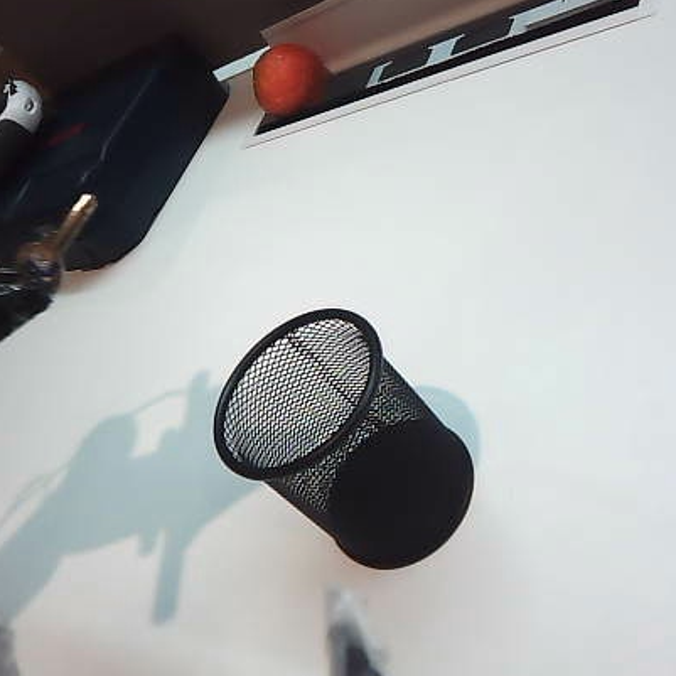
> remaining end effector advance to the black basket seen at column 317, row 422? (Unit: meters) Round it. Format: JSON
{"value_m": 0.25}
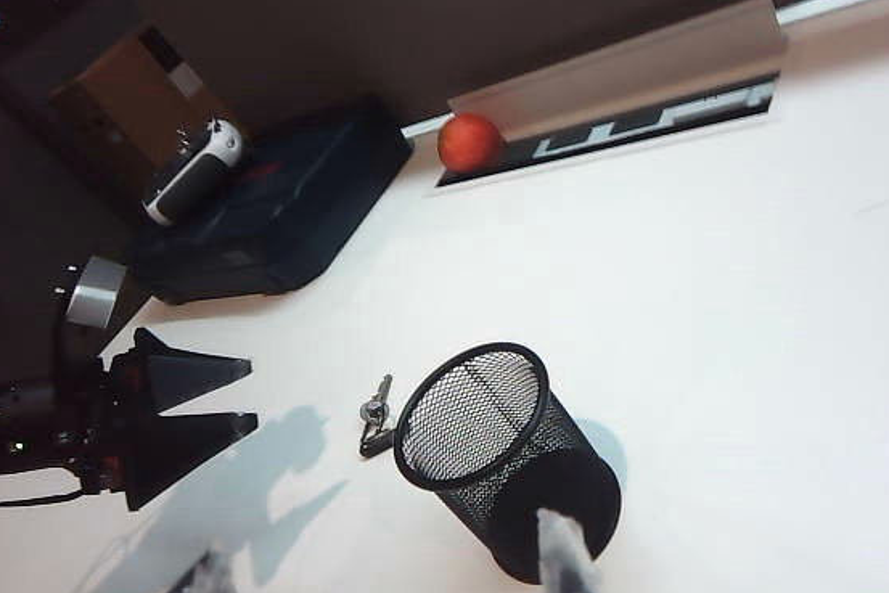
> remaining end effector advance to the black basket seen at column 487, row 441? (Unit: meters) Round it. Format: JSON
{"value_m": 0.25}
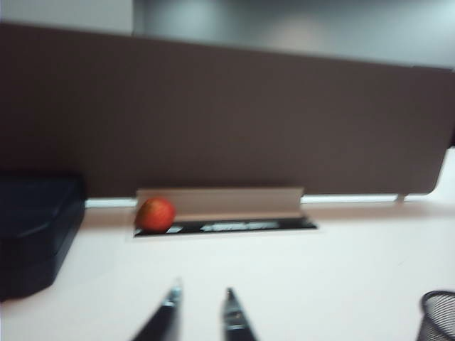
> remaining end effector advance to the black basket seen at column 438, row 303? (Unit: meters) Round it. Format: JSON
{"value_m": 0.16}
